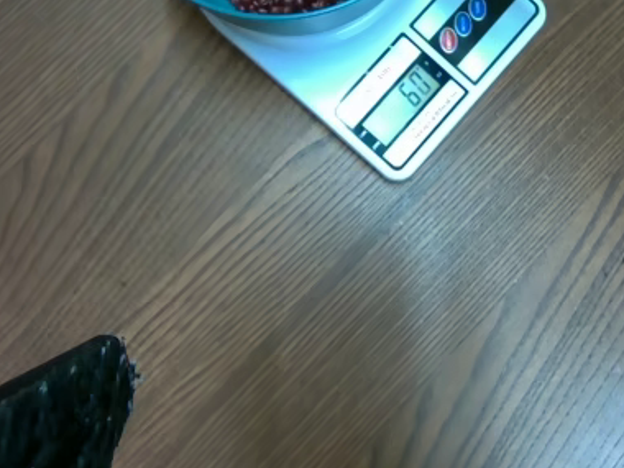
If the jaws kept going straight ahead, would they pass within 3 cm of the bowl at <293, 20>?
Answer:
no
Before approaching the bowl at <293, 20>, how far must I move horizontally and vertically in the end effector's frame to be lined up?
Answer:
left by 4.6 cm / up by 2.9 cm
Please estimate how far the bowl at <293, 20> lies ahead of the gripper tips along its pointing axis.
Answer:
~18.8 cm
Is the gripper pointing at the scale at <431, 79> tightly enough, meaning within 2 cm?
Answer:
no
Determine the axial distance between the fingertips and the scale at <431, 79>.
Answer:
~25.4 cm
